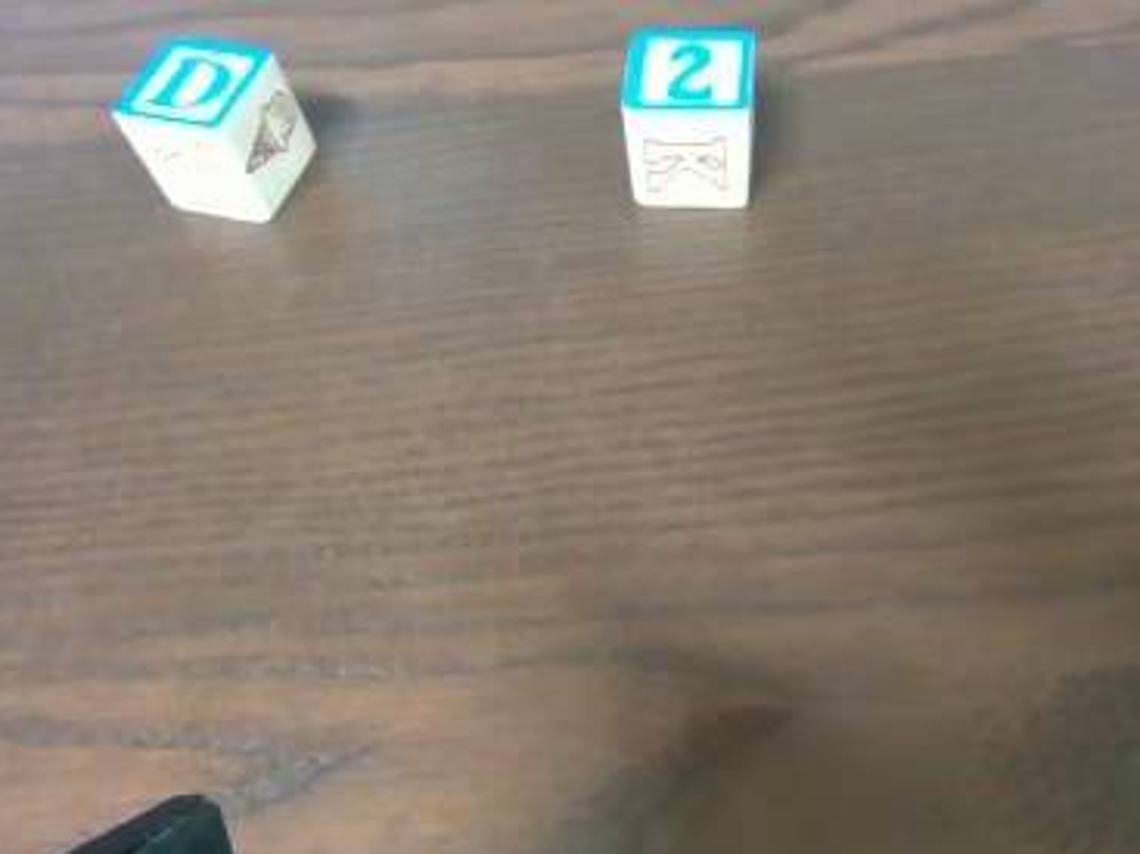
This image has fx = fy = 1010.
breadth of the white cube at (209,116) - 4.0 cm.
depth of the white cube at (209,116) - 23.7 cm.
